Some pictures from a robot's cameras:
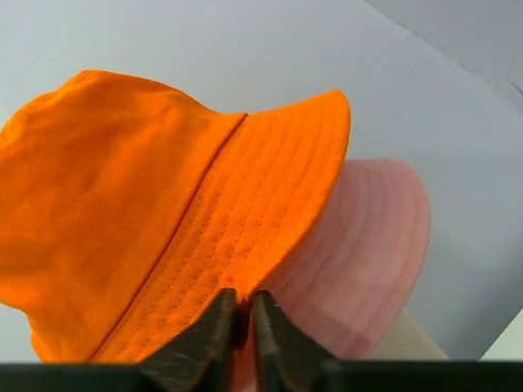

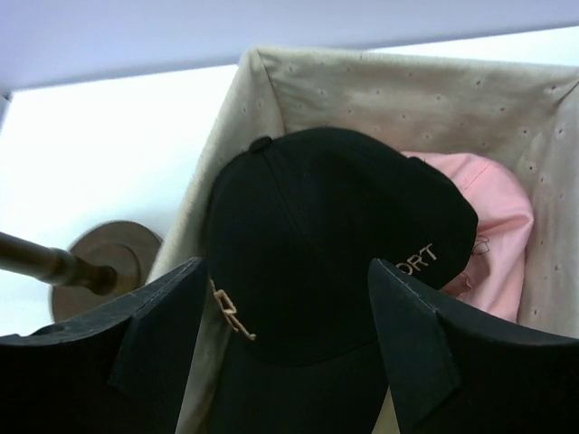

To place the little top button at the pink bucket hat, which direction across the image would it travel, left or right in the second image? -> right
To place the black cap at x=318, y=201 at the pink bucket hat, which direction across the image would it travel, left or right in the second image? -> right
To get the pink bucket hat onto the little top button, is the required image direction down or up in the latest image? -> up
